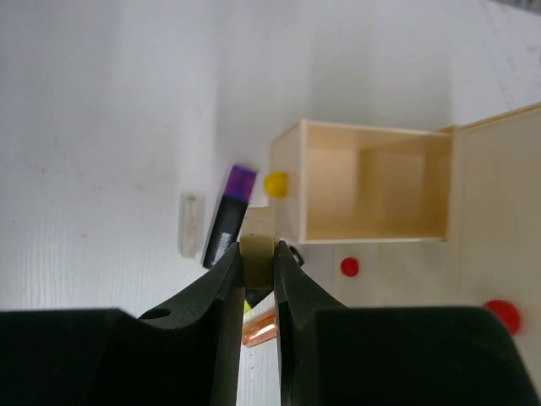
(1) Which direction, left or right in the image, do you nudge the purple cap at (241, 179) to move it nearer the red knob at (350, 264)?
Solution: right
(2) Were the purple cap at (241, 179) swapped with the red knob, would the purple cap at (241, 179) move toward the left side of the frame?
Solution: no
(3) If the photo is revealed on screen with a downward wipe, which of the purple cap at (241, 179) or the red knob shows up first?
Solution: the purple cap
